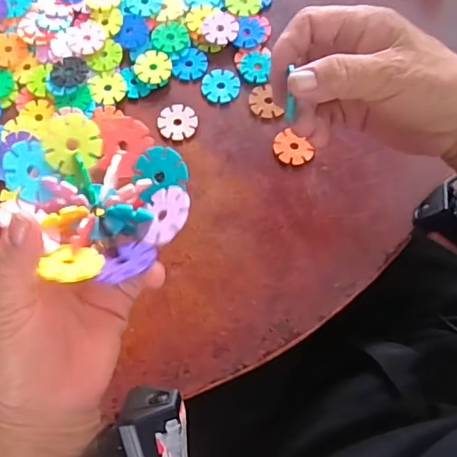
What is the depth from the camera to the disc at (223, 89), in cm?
43.3
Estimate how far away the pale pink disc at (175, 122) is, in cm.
42.6
